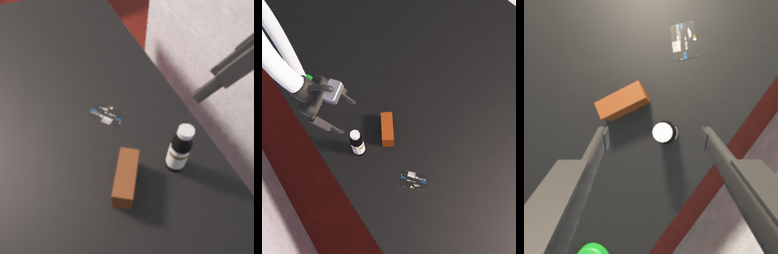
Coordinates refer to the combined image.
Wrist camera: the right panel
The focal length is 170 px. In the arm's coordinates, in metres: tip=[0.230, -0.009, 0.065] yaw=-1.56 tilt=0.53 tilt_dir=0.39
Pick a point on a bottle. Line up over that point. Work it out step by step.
Bottle: pixel (664, 132)
Spot straight below the gripper: (665, 134)
Offset right in the picture: about -0.001 m
Offset up in the picture: about 0.003 m
Picture right, in the arm's axes = (cos(yaw), sin(yaw)) = (cos(-1.56), sin(-1.56)) = (0.011, -1.000)
Picture up, in the arm's axes = (-sin(yaw), cos(yaw)) = (1.000, 0.011)
Move = offset right * picture right + offset up * picture up = -0.001 * (0.011, -1.000) + 0.003 * (1.000, 0.011) = (0.003, 0.001) m
Goal = tip + move = (0.230, -0.009) + (0.003, 0.001) = (0.233, -0.008) m
Length of the move = sqrt(0.003^2 + 0.001^2) = 0.003 m
Lined up before moving (within 0.02 m)? 0.003 < 0.02, so yes
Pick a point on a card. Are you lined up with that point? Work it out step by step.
Card: pixel (683, 41)
Spot straight below the gripper: (665, 134)
Offset right in the picture: about 0.032 m
Offset up in the picture: about 0.214 m
Picture right, in the arm's axes = (cos(yaw), sin(yaw)) = (cos(-1.56), sin(-1.56)) = (0.011, -1.000)
Picture up, in the arm's axes = (-sin(yaw), cos(yaw)) = (1.000, 0.011)
Move = offset right * picture right + offset up * picture up = 0.032 * (0.011, -1.000) + 0.214 * (1.000, 0.011) = (0.214, -0.030) m
Goal = tip + move = (0.230, -0.009) + (0.214, -0.030) = (0.444, -0.039) m
Length of the move = sqrt(0.214^2 + (-0.030)^2) = 0.216 m
Lined up (within 0.02 m)? 0.216 >= 0.02, so no
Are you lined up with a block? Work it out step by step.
Block: pixel (622, 102)
Spot straight below the gripper: (665, 134)
Offset right in the picture: about -0.097 m
Offset up in the picture: about 0.068 m
Picture right, in the arm's axes = (cos(yaw), sin(yaw)) = (cos(-1.56), sin(-1.56)) = (0.011, -1.000)
Picture up, in the arm's axes = (-sin(yaw), cos(yaw)) = (1.000, 0.011)
Move = offset right * picture right + offset up * picture up = -0.097 * (0.011, -1.000) + 0.068 * (1.000, 0.011) = (0.067, 0.098) m
Goal = tip + move = (0.230, -0.009) + (0.067, 0.098) = (0.297, 0.089) m
Length of the move = sqrt(0.067^2 + 0.098^2) = 0.119 m
Lined up (within 0.02 m)? 0.119 >= 0.02, so no
